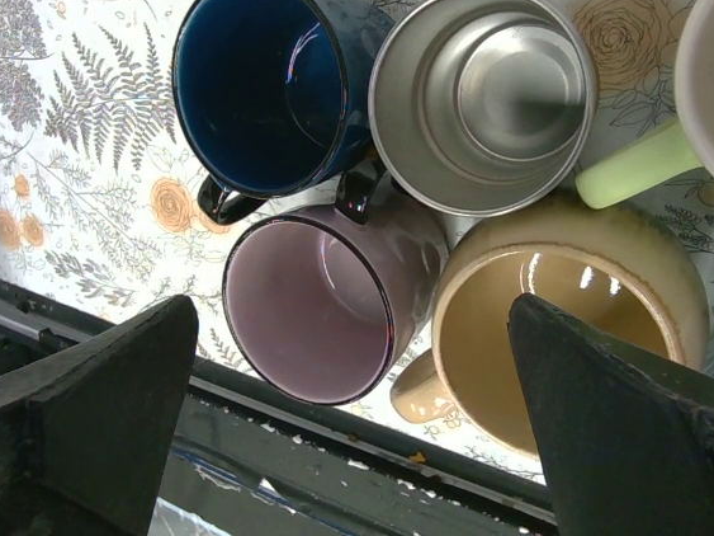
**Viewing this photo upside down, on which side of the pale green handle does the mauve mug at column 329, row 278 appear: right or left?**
Right.

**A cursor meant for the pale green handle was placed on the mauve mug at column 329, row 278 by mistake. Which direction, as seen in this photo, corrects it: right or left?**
Right.

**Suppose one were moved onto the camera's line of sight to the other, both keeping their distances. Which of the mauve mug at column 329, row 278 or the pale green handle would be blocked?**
The mauve mug.

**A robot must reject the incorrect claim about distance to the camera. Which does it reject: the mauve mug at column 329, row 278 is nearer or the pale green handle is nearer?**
The mauve mug is nearer.

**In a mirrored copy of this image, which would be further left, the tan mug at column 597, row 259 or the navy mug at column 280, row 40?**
The tan mug.

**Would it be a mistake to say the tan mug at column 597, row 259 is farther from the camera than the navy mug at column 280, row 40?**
Yes.

